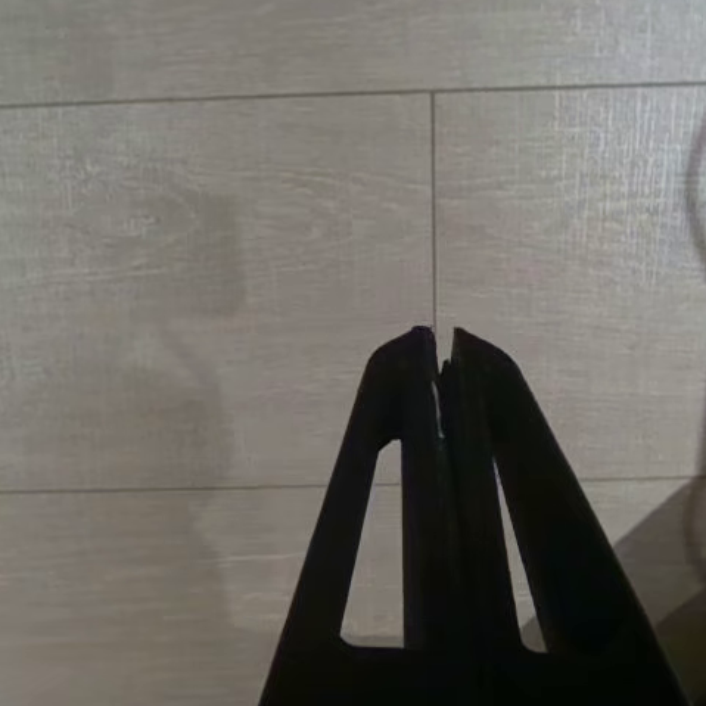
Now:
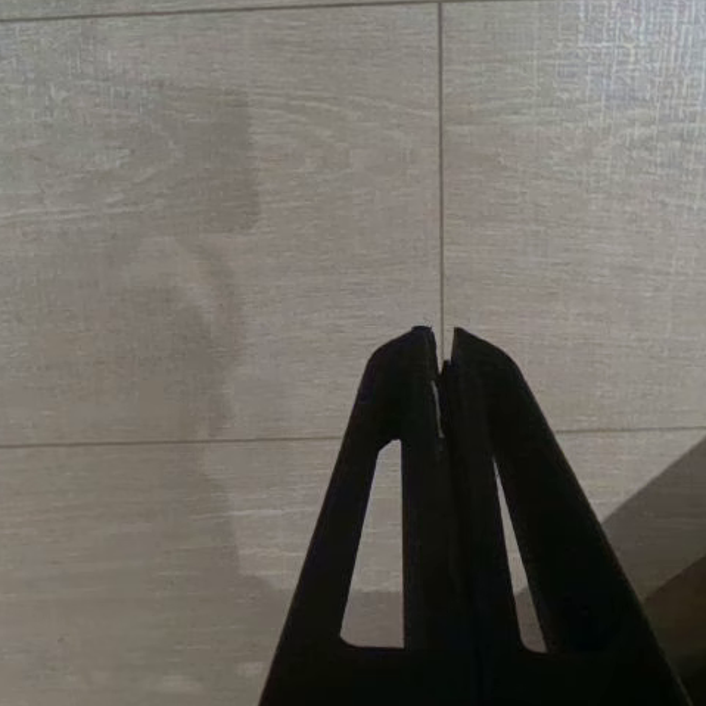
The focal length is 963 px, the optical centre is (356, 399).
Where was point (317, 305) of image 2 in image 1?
[321, 361]
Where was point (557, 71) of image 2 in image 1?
[536, 152]
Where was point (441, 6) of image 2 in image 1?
[434, 95]
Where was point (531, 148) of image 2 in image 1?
[513, 219]
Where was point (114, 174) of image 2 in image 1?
[139, 240]
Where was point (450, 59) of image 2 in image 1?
[441, 141]
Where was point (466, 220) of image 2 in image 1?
[456, 283]
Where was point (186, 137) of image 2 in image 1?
[205, 208]
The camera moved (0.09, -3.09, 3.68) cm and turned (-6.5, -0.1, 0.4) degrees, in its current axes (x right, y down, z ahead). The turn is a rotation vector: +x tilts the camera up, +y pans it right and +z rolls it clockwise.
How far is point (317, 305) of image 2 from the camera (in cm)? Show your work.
Same point in image 1: (321, 361)
Lens distortion: small
With the camera's turn undone = (321, 361) rotated by (6.5, 0.1, -0.4) degrees = (322, 251)
Shift in y = 251 - 305 = -54 px
Pixels from centre = 251 - 399 = -148 px
Depth = (focal length × move down - pixels from centre × move ahead) / shift = (963 × (-3.09) - (-148) × 3.68) / (-54) = (-2975.67 - (-544.64)) / (-54) = -2431.03 / (-54) = 45.0 cm
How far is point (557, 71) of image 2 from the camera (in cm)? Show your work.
Same point in image 1: (536, 152)
Lens distortion: small
With the camera's turn undone = (536, 152) rotated by (6.5, 0.1, -0.4) degrees = (542, 30)
Shift in y = 30 - 71 = -41 px
Pixels from centre = 30 - 399 = -369 px
Depth = (focal length × move down - pixels from centre × move ahead) / shift = (963 × (-3.09) - (-369) × 3.68) / (-41) = (-2975.67 - (-1357.92)) / (-41) = -1617.75 / (-41) = 39.5 cm
